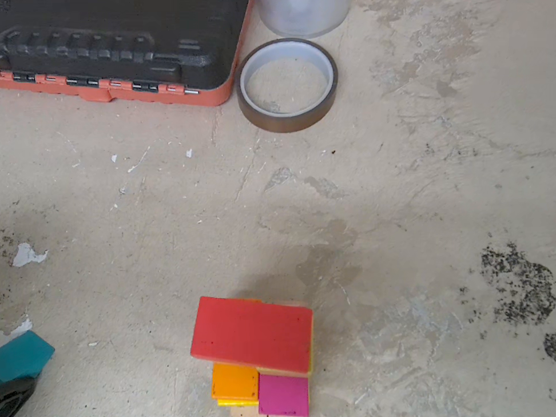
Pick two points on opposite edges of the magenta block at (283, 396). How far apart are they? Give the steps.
Real size ≈ 2.9 cm
Edges: (258, 394), (308, 399)
Size in pixels = √((308 - 258)² + (399 - 394)²) = 50 px
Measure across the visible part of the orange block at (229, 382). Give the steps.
Real size ≈ 2.7 cm
Edges: (213, 381), (258, 385)
Size in pixels = √((258 - 213)² + (385 - 381)²) = 45 px
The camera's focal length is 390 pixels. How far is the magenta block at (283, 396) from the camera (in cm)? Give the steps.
Distance = focal length × real size / size in pixels = 390 × 2.9 / 50 = 22.6 cm
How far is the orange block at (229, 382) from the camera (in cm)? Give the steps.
Distance = focal length × real size / size in pixels = 390 × 2.7 / 45 = 23.4 cm
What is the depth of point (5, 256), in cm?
33.6
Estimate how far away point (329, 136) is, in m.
0.34
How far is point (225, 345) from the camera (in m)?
0.20
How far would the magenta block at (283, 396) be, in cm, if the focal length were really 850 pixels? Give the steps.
Distance = focal length × real size / size in pixels = 850 × 2.9 / 50 = 49.3 cm
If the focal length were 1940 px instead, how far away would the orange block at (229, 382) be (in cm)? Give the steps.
Distance = focal length × real size / size in pixels = 1940 × 2.7 / 45 = 116.4 cm
